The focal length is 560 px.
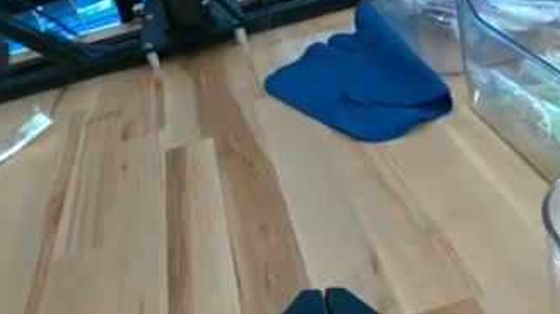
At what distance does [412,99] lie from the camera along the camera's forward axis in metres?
0.469

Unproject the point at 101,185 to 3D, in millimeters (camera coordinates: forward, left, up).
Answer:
(468, 151, -24)

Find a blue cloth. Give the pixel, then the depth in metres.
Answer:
(362, 77), 0.521 metres

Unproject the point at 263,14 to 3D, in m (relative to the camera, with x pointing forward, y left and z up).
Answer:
(0.685, 0.019, 0.169)

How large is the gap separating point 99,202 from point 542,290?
328 mm

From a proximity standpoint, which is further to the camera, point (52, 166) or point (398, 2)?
point (398, 2)

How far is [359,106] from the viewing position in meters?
0.484

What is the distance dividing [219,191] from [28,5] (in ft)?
2.366

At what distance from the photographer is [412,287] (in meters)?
0.307

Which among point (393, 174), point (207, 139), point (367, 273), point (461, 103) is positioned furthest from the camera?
point (207, 139)

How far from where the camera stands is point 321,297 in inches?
3.84

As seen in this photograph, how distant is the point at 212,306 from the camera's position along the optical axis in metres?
0.326

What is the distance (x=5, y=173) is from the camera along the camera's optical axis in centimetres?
52.1

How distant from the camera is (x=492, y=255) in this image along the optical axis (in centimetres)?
31.4

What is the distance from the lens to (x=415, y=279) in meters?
0.311

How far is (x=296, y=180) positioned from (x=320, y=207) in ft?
0.129

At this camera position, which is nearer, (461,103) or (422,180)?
(422,180)

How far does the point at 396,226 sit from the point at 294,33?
1.197 feet
